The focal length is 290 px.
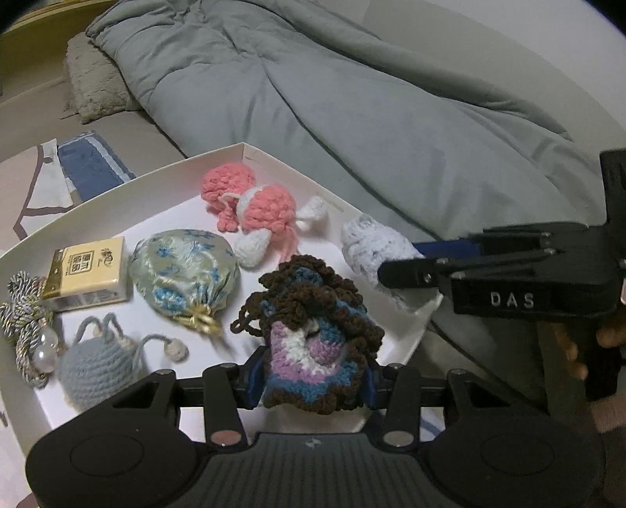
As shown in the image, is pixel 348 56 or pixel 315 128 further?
pixel 348 56

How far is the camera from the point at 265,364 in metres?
0.124

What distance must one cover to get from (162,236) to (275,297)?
132mm

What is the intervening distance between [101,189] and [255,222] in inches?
8.39

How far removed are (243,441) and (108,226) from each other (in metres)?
0.257

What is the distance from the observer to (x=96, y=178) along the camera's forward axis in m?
0.273

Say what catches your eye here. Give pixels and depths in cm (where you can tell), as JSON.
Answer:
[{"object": "tassel charm", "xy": [27, 321]}, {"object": "yellow card box", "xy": [88, 270], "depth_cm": 17.8}, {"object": "grey crochet ball", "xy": [98, 367], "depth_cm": 12.2}, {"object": "floral drawstring bag", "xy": [184, 270], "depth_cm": 19.0}, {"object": "pink crochet doll", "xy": [254, 203], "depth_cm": 23.7}, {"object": "white box", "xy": [119, 191], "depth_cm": 21.5}]

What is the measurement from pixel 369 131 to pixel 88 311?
1.025 ft

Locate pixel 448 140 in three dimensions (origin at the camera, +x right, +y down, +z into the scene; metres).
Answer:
(0.143, -0.152, 0.253)

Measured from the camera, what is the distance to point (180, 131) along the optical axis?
0.352 metres

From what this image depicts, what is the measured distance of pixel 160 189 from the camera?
0.251m

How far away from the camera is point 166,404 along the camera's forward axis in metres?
0.073

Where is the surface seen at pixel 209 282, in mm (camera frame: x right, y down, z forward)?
(-69, -2, 190)

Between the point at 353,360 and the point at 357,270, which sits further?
the point at 357,270

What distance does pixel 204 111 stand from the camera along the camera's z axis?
1.084ft

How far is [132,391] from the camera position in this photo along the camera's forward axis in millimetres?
77

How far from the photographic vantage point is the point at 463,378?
0.284 ft

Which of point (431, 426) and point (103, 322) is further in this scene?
point (431, 426)
